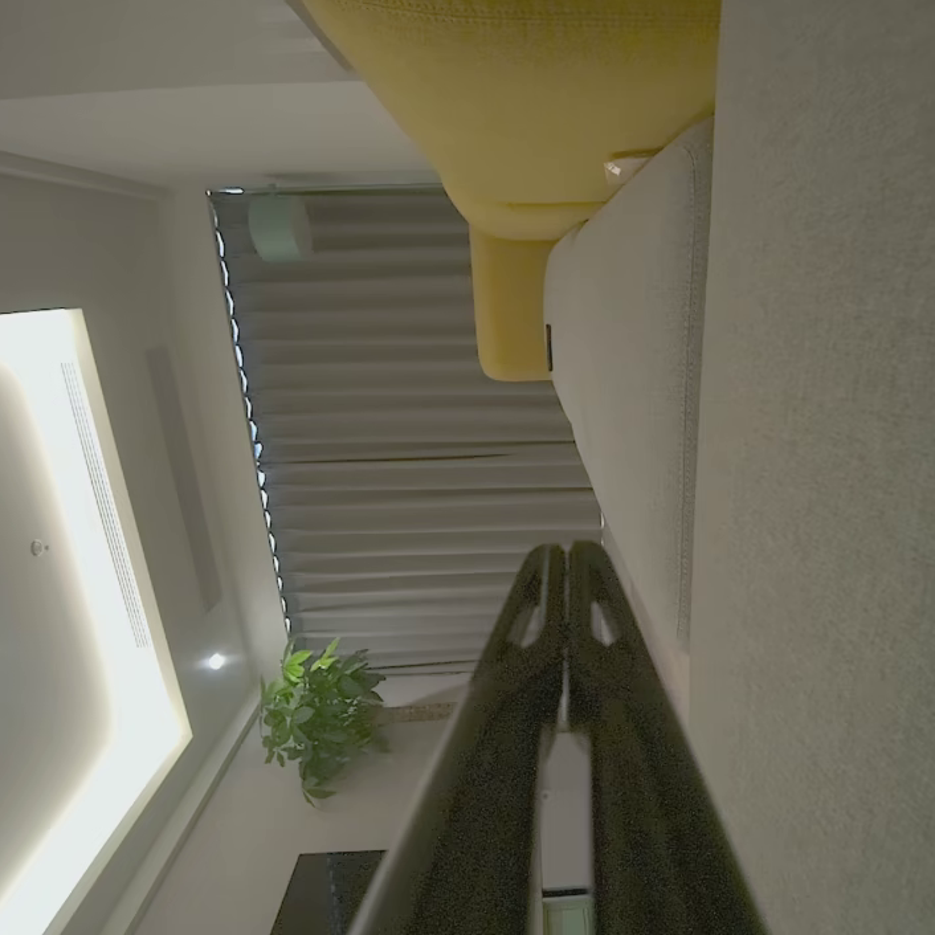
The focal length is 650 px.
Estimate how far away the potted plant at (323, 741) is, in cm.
338.1
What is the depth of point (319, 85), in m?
1.601
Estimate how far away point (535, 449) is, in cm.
389.9
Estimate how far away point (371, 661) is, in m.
4.305
